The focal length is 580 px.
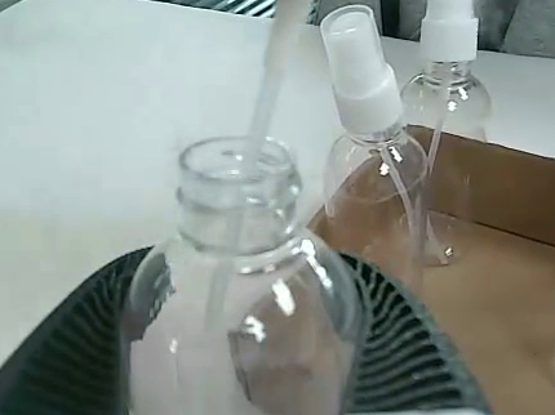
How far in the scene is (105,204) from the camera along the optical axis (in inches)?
16.22

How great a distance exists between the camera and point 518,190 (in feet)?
1.099

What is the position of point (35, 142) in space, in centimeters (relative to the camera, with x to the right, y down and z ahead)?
(-20.2, -5.4, 47.8)

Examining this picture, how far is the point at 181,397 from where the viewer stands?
0.354 feet

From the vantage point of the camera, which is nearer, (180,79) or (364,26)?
(364,26)

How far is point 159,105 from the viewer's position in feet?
1.672

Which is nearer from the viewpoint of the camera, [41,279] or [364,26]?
[364,26]

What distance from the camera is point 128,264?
115 mm

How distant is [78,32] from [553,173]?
0.535m

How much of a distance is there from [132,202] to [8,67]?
0.295 metres

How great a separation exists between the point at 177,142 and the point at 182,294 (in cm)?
37.2

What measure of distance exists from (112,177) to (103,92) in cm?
13.8

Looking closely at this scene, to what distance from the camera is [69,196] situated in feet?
1.374

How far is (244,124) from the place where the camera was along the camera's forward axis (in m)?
0.481

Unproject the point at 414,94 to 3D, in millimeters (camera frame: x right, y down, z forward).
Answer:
(71, -58, 300)

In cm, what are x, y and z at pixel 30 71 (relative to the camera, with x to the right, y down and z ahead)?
(-25.6, -14.1, 58.7)

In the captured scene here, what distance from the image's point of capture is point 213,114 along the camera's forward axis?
49.4 cm

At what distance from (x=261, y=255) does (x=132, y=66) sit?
0.510 meters

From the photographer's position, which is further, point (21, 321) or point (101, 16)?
point (101, 16)

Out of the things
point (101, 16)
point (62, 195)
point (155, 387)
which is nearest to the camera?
point (155, 387)

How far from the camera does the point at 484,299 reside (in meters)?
0.324

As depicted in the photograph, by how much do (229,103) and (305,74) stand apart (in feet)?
0.266

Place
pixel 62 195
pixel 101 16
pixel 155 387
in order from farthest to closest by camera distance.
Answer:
pixel 101 16 > pixel 62 195 > pixel 155 387
